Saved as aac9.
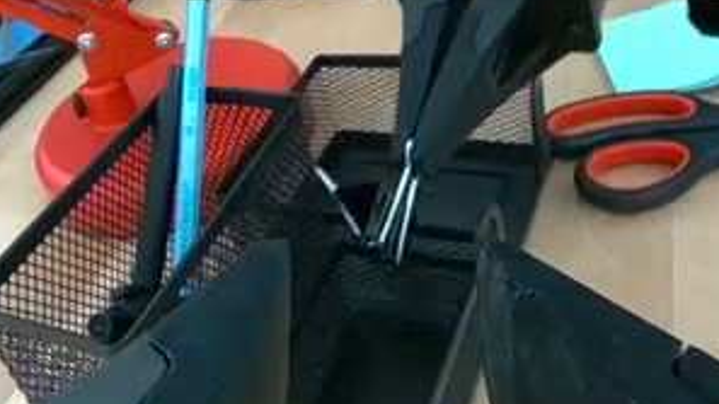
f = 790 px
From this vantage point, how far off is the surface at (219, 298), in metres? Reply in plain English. About 0.085 meters from the camera.
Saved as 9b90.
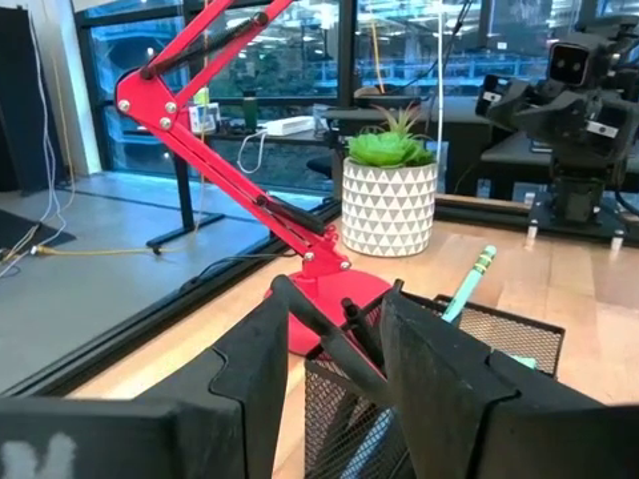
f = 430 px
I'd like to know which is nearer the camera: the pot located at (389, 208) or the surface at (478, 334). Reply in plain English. The surface at (478, 334) is the nearer one.
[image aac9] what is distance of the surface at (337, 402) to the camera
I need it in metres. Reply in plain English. Its depth is about 0.270 meters.
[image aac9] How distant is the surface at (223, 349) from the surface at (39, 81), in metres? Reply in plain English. They're about 0.486 meters apart.
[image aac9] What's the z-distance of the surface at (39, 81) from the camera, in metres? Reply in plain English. Maybe 0.504 meters.
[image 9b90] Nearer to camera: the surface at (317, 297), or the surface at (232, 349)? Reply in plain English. The surface at (232, 349) is the nearer one.
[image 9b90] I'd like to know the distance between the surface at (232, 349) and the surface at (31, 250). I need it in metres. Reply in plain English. Just about 3.360 meters.
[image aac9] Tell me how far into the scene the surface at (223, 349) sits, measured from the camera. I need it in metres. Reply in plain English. 0.072 meters from the camera.
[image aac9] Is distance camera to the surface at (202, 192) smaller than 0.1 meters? No
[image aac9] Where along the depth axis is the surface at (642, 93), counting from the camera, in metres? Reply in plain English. About 0.364 meters.
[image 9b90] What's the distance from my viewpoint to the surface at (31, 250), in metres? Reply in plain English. It's about 2.798 meters away.
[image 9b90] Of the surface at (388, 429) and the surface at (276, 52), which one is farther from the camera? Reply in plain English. The surface at (276, 52) is the farther one.
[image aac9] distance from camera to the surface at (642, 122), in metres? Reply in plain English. It's about 0.348 meters away.
